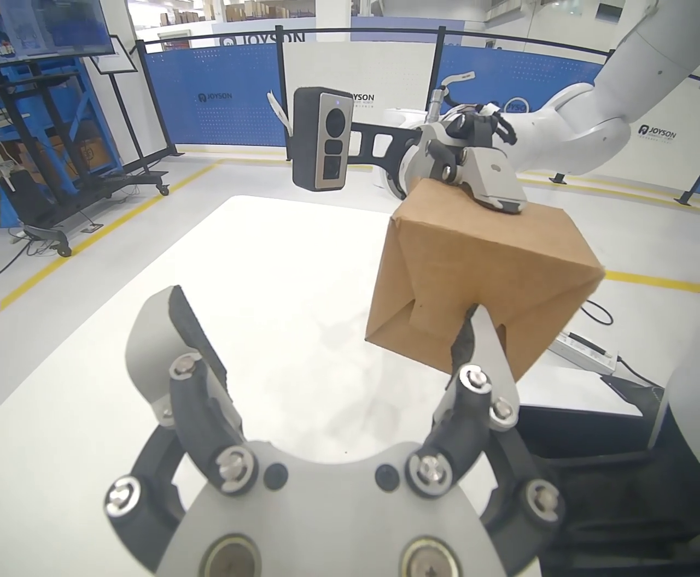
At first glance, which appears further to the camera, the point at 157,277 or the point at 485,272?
the point at 157,277

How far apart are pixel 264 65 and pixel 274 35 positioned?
0.273 meters

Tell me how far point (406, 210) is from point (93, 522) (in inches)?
14.06

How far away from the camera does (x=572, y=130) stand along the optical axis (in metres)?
0.330

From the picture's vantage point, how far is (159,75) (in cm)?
261.2

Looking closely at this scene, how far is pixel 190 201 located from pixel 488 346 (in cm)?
254.9

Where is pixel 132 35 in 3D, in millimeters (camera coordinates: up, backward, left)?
(2537, -2281, 1982)

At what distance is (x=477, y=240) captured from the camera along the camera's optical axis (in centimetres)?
10.3

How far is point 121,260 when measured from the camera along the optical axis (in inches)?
59.92

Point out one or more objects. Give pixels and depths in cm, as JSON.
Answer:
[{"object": "carton", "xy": [482, 257], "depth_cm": 10.5}]

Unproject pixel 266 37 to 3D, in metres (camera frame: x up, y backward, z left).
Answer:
(2.473, -2.374, 0.652)

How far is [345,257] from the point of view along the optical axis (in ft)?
1.751

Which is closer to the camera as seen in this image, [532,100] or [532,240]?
[532,240]

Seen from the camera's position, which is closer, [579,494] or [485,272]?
[485,272]

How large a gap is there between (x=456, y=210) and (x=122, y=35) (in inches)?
147.73

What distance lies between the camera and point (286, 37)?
2324mm

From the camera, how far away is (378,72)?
7.622 feet

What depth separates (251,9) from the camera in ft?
10.337
